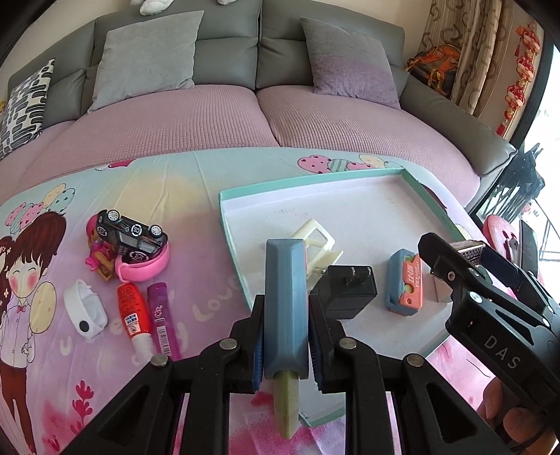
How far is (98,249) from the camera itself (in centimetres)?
16.6

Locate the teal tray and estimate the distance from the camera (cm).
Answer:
(395, 202), 30.1 cm

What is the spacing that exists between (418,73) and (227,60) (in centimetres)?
105.7

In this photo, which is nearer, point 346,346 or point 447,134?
point 346,346

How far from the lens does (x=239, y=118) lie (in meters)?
0.464

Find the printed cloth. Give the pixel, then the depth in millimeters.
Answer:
(182, 197), 260 millimeters

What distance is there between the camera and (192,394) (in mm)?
48

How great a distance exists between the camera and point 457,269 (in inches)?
3.54

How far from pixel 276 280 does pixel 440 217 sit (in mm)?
298

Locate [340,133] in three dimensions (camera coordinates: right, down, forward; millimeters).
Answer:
(136, -216, 470)

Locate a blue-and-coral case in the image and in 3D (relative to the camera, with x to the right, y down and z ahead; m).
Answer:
(400, 283), at (0.116, 0.052, 0.189)

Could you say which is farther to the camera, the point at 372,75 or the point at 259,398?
the point at 372,75

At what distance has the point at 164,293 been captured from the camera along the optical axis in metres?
0.176

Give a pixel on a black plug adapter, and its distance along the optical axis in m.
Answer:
(345, 290), 0.148 m

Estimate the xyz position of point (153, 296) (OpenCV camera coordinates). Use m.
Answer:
(-0.113, 0.059, 0.170)

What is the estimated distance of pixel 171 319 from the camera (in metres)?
0.165

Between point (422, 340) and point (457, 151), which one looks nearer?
point (422, 340)

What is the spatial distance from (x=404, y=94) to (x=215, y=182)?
1115mm

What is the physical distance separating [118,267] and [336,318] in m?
0.197

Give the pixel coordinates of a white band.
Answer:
[85, 309]

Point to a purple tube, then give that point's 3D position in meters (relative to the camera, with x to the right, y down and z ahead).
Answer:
(159, 314), at (-0.104, 0.072, 0.161)

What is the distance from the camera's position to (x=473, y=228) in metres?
0.296

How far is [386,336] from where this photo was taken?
17.4 centimetres
